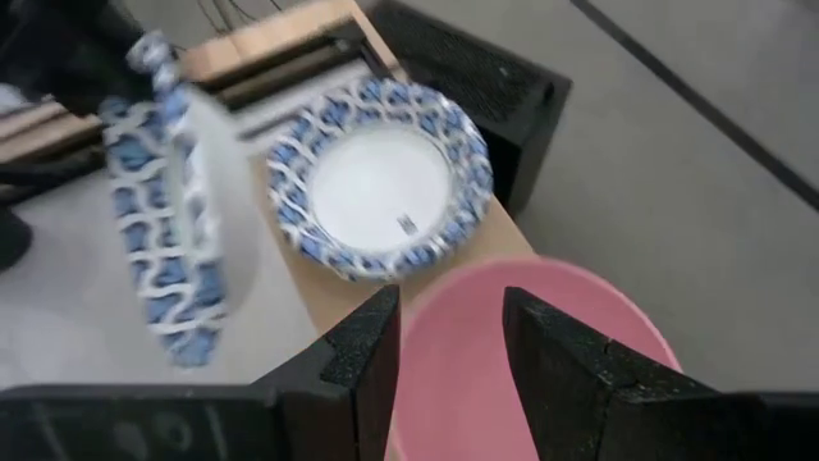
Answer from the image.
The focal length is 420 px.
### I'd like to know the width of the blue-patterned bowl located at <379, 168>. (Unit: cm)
17.9

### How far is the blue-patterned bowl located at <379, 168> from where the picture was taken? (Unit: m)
0.383

